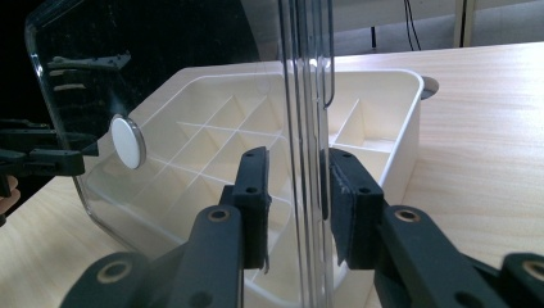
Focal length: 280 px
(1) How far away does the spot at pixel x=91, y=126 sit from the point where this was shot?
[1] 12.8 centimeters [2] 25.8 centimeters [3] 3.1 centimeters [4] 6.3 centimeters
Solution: 2
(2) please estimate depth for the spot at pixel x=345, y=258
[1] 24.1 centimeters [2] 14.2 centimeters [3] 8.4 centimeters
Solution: 3
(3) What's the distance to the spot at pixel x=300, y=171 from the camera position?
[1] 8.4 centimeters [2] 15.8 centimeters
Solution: 1
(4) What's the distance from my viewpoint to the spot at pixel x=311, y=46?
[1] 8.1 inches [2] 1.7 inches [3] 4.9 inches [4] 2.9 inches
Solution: 4
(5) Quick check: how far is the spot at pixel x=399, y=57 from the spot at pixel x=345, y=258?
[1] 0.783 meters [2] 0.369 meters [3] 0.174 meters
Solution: 2
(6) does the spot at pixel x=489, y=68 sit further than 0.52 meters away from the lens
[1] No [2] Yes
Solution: 1
